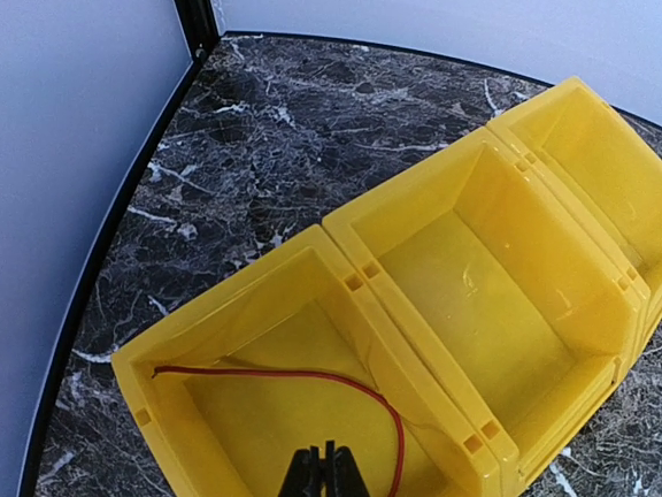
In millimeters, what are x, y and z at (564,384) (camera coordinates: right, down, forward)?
(152, 87, 214)

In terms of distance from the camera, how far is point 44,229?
248 mm

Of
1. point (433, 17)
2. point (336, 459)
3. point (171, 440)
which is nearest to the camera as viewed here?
point (336, 459)

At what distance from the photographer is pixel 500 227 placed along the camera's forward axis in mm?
237

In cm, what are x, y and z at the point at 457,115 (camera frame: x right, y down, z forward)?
(11.3, -11.8, 32.6)

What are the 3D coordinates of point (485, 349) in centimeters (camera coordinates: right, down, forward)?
(10.0, 6.4, 23.5)

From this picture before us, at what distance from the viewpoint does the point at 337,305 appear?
0.674ft

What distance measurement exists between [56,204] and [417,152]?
29.3cm

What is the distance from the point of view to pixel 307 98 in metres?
0.333

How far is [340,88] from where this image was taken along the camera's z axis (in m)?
0.338

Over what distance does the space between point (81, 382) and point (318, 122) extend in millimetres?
274

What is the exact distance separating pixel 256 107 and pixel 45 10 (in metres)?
0.197

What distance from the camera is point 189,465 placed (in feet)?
0.480

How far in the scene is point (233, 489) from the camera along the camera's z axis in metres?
0.175

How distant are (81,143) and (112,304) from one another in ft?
0.455

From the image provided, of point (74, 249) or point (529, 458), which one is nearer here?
point (529, 458)

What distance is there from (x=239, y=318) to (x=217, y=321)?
16mm

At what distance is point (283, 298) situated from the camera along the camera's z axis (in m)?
0.215

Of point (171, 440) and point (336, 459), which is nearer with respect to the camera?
point (336, 459)

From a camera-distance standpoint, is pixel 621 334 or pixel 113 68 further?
pixel 113 68

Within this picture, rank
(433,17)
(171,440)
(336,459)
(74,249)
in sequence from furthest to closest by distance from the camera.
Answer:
(433,17)
(74,249)
(171,440)
(336,459)

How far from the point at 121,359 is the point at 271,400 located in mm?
96

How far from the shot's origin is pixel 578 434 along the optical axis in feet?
0.691
